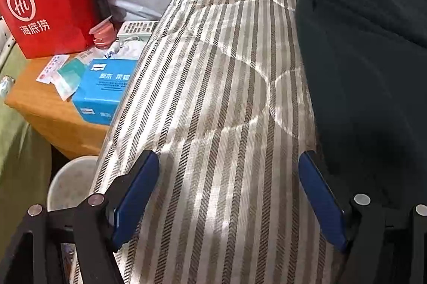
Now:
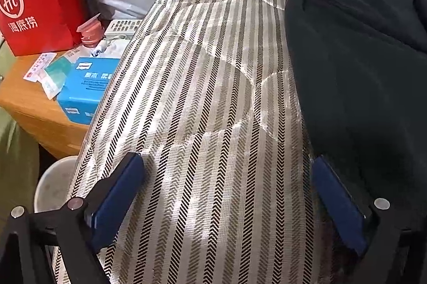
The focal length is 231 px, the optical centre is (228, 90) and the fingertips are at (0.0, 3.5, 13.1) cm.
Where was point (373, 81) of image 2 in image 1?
[380, 78]
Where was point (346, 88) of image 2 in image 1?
[355, 84]
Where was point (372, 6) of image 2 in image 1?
[378, 5]
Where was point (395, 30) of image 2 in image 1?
[400, 28]
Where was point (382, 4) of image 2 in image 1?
[388, 2]
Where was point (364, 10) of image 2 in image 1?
[370, 8]
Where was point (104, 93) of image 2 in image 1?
[124, 93]
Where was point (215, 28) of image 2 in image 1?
[230, 28]
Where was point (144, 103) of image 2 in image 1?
[164, 101]
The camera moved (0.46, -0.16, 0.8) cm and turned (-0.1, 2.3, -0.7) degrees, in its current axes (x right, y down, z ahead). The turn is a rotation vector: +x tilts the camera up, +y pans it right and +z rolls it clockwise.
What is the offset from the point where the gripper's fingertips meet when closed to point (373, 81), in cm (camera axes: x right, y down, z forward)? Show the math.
In image 1: (380, 78)
Lens distortion: too large to triangulate
Depth by eye ≈ 14.8 cm
Right of the camera ≈ 10.8 cm
Down from the camera ≈ -0.7 cm
Offset = (right, down, depth) - fingertips = (10.8, -0.7, 14.8) - (0.0, 3.5, 13.1) = (10.8, -4.2, 1.7) cm
If I closed now, would that point be between the fingertips? no
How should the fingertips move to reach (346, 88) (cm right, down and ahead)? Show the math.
In image 1: (355, 84)
Lens distortion: too large to triangulate
Depth by eye ≈ 14.5 cm
Right of the camera ≈ 8.1 cm
Down from the camera ≈ -0.2 cm
Offset = (right, down, depth) - fingertips = (8.1, -0.2, 14.5) - (0.0, 3.5, 13.1) = (8.1, -3.7, 1.4) cm
If I closed now, would that point be between the fingertips? no
